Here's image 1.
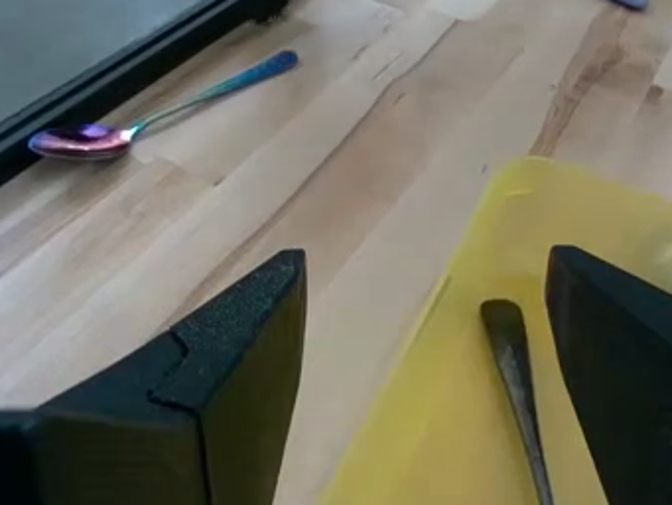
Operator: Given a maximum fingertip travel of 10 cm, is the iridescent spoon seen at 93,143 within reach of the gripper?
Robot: No.
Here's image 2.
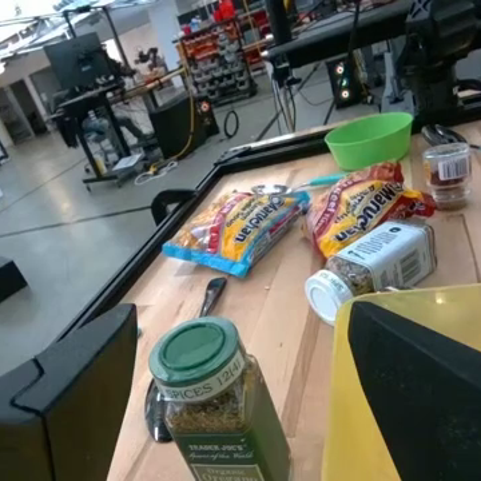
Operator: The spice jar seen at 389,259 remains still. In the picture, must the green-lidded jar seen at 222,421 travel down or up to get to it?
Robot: Up.
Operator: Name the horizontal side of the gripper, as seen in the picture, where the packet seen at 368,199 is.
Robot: Right.
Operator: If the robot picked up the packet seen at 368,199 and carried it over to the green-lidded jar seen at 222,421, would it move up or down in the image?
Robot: Down.
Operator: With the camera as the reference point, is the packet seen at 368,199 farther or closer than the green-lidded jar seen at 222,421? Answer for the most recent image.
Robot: Farther.
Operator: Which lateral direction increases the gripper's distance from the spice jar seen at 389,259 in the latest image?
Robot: Left.
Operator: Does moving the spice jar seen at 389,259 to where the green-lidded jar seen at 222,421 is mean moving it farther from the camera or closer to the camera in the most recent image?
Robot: Closer.
